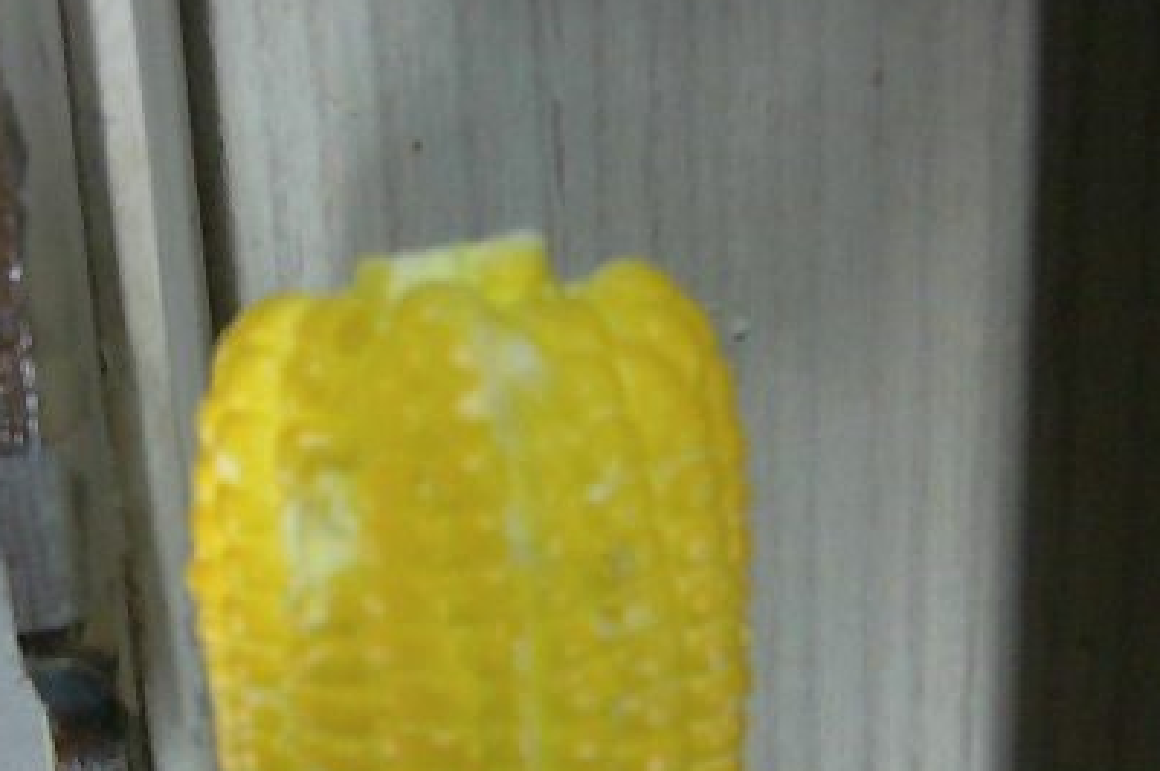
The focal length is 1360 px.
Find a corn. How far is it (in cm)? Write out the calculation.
Position in the image: (474, 714)
Edge pixels: (213, 707), (746, 707)
Apparent size = 746 - 213 = 533 px
True size ≈ 4.7 cm
Depth = focal length × true size / apparent size = 1360 × 4.7 / 533 = 12.0 cm
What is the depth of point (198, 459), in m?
0.12
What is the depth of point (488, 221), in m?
0.20
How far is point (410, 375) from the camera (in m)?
0.11
